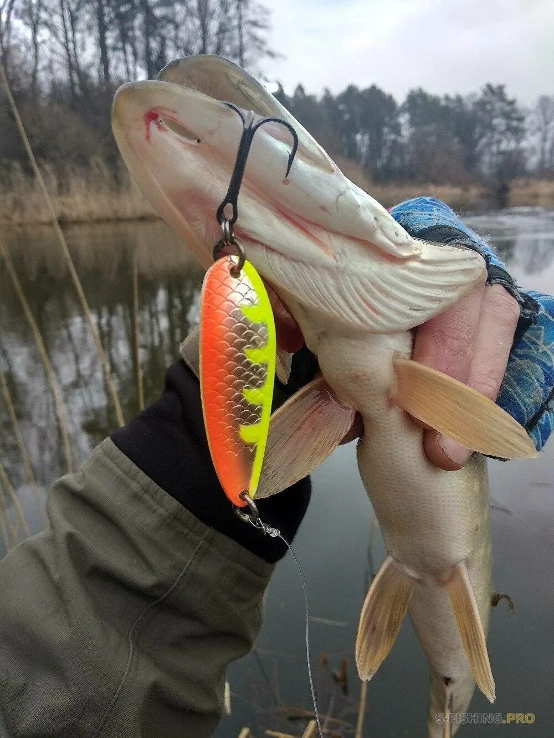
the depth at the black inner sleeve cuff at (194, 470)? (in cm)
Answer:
24.4 centimeters
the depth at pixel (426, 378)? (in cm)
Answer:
20.1 centimeters
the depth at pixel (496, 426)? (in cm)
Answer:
19.6 centimeters
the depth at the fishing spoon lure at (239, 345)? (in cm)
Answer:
15.6 centimeters
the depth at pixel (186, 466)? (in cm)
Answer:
24.4 centimeters
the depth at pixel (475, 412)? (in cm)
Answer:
19.6 centimeters
